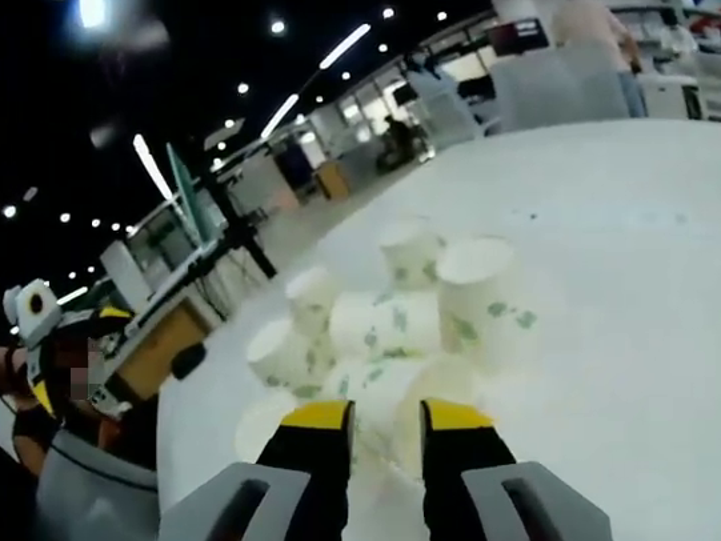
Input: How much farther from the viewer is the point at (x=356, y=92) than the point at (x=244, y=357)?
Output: around 459.7 cm
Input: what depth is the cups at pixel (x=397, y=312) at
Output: around 20.2 cm
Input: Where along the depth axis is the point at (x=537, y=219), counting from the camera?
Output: around 30.1 cm
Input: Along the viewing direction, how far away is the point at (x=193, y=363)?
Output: around 45.7 cm
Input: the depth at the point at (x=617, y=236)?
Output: around 19.7 cm
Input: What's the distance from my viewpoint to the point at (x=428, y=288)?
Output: around 24.4 cm
